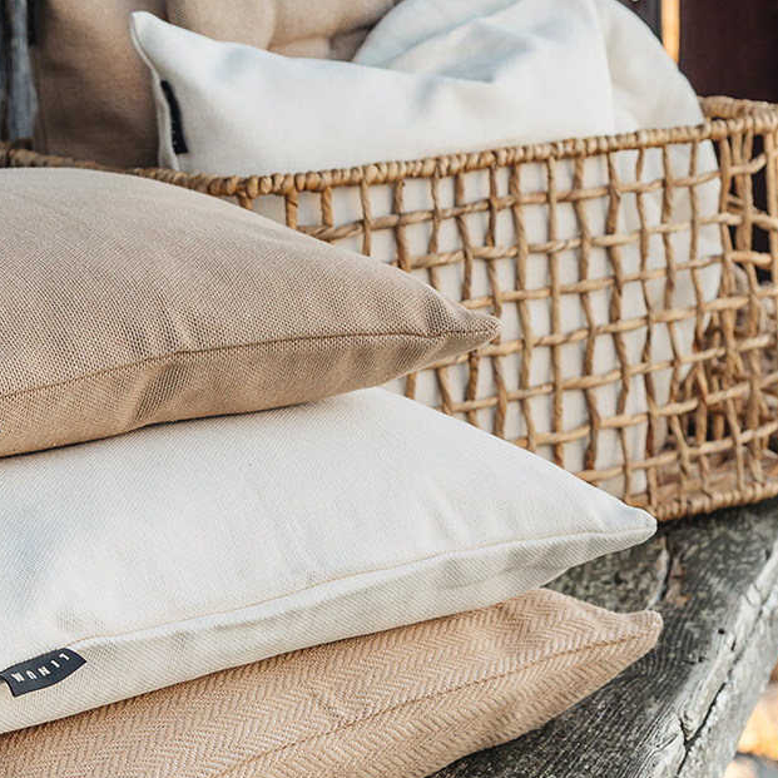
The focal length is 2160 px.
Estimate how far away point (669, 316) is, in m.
1.60
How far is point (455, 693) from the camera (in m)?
1.26
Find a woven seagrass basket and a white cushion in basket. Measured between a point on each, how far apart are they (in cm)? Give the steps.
Woven seagrass basket: pixel (596, 295), depth ≈ 159.3 cm
White cushion in basket: pixel (397, 98), depth ≈ 151.2 cm
Gap in the image plane ≈ 19.9 cm
Depth gap = 159.3 - 151.2 = 8.1 cm
Total distance = sqrt(gap in the image plane^2 + depth gap^2) = sqrt(19.9^2 + 8.1^2) = 21.5 cm
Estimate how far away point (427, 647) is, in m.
1.28
